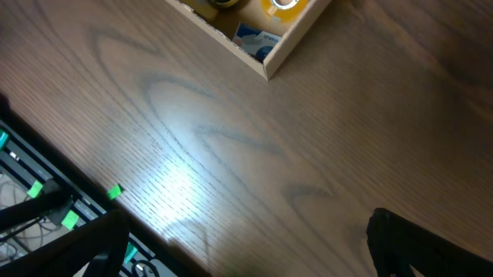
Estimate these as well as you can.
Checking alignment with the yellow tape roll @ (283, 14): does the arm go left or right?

Right!

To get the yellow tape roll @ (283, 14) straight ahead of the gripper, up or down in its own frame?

You'd move up.

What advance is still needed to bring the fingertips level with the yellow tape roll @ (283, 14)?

24.1 centimetres from the fingertips.

